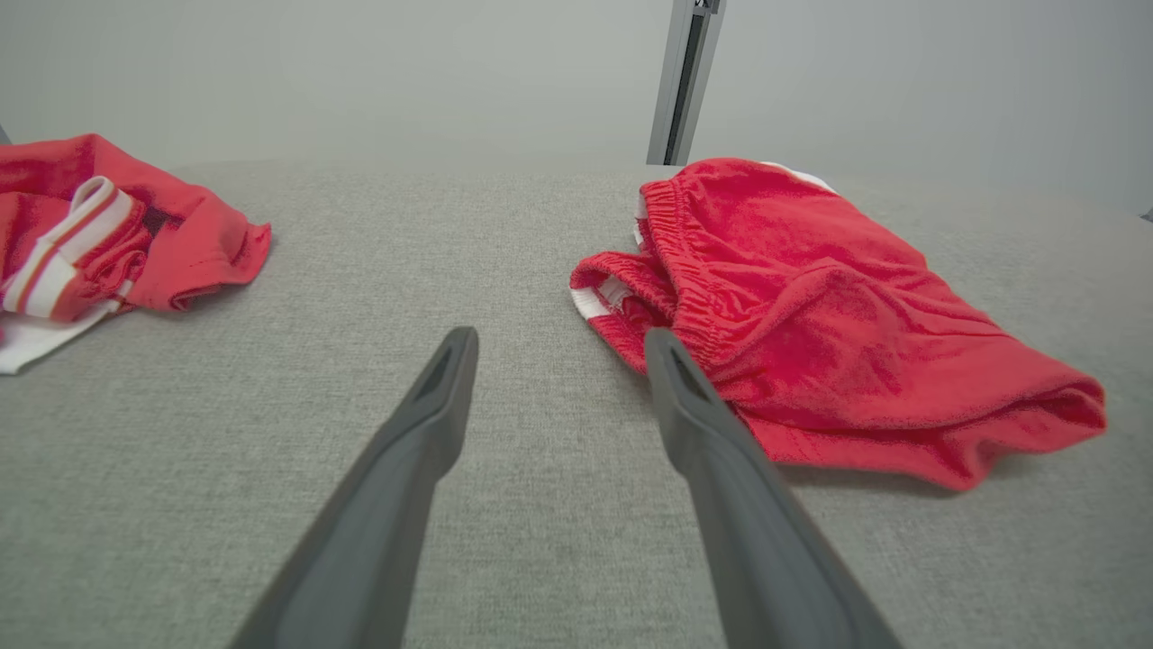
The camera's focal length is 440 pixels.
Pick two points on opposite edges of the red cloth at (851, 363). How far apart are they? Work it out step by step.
True size ≈ 16.8 cm
Endpoints: (642, 214), (992, 463)
Apparent size = sqrt((992 - 642)^2 + (463 - 214)^2) = 430 px
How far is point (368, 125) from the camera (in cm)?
64.9
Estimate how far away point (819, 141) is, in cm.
72.1
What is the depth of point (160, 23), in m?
0.543
